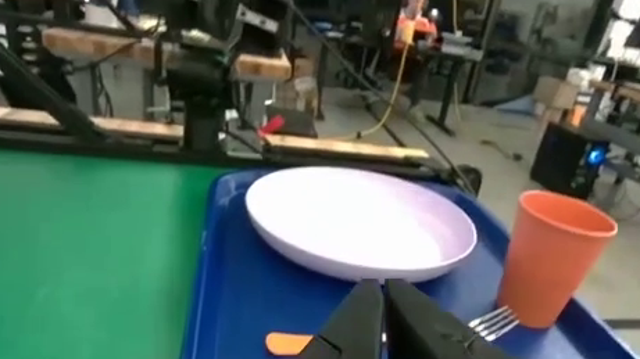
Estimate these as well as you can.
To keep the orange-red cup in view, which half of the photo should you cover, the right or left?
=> left
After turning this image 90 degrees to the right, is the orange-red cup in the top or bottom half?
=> bottom
